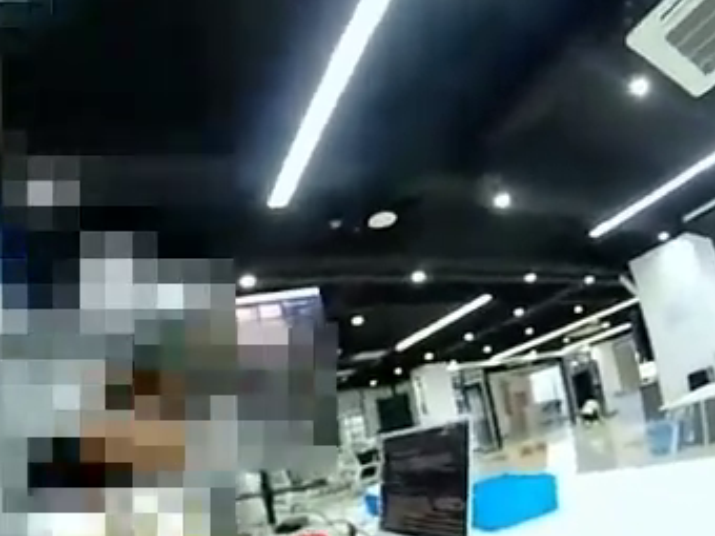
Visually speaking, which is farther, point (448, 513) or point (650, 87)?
point (650, 87)

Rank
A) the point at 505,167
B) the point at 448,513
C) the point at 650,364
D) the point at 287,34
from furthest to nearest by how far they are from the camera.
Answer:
the point at 650,364
the point at 505,167
the point at 287,34
the point at 448,513

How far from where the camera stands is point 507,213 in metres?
4.02

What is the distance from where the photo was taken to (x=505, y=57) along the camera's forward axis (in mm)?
2478

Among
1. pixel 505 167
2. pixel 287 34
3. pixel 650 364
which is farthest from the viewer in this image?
pixel 650 364

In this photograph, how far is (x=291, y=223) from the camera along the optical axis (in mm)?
3625

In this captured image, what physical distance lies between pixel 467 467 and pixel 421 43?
2364 mm

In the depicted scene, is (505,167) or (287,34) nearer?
(287,34)

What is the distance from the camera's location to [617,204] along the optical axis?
407.6 centimetres

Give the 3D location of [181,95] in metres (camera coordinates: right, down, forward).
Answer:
(-0.977, -1.046, 2.317)

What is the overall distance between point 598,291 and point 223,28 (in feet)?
18.69

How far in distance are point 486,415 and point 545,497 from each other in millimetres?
4714

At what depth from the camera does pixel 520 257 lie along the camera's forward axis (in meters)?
4.79

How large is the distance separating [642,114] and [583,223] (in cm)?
161.4

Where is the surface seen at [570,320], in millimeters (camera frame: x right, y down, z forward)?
(2972, 612, 5643)

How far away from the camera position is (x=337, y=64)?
2.18 meters

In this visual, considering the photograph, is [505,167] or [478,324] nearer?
[505,167]

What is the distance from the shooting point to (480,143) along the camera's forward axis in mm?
3174

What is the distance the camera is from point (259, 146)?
9.195ft

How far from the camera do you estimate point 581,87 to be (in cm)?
272.0

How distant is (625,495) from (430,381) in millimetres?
4759

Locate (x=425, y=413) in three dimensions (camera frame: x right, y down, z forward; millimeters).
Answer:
(870, 1774, 5258)

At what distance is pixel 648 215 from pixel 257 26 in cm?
457.3
